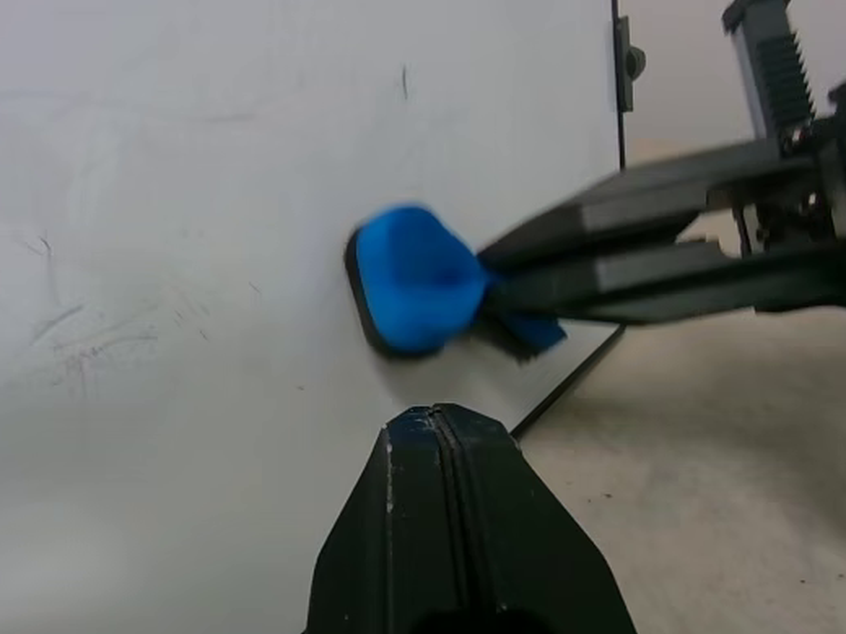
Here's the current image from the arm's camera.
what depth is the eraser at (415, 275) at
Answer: 141mm.
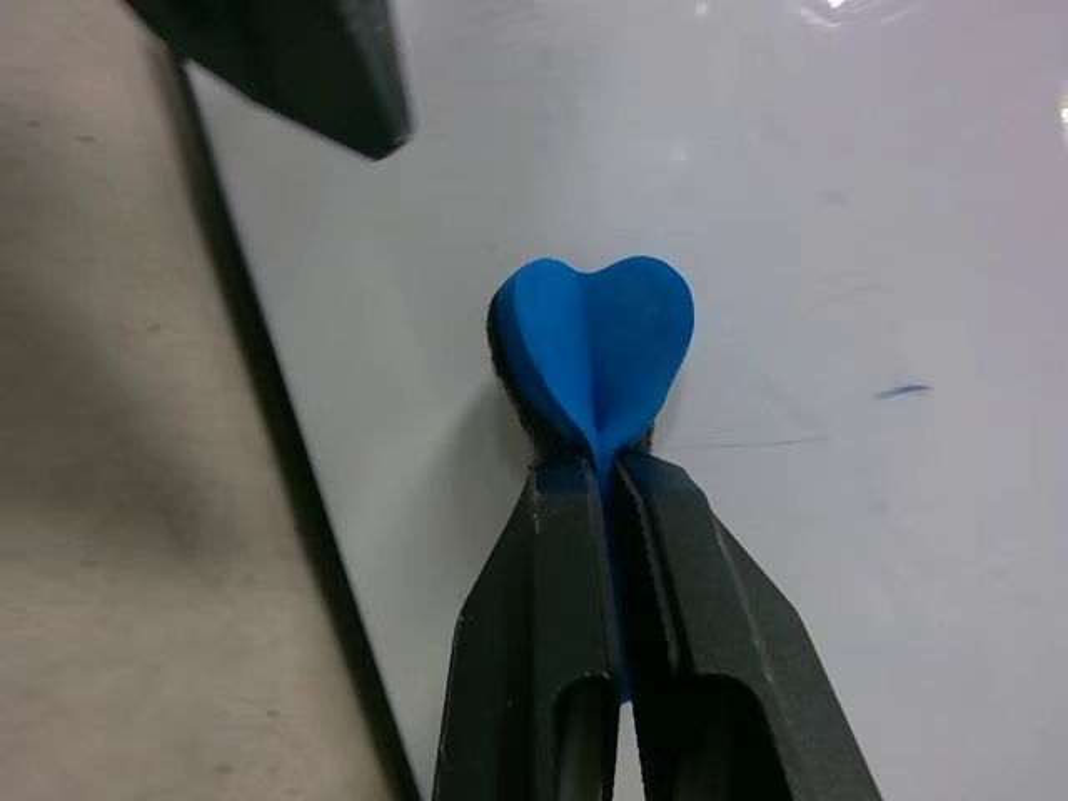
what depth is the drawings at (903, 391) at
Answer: 110mm.
